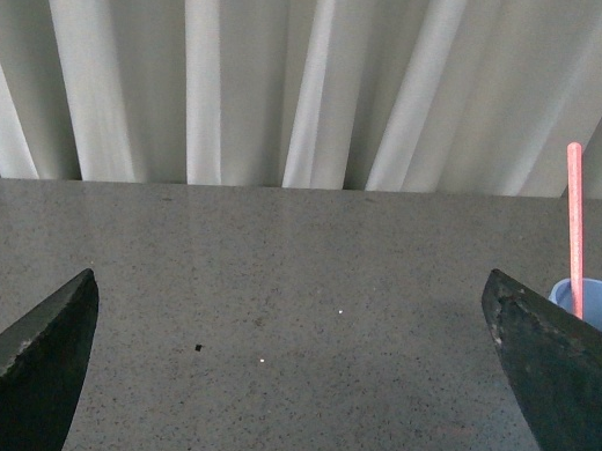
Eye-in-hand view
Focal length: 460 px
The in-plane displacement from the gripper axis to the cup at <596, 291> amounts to 27cm right and 18cm down.
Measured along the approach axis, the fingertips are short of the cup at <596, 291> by 20cm.
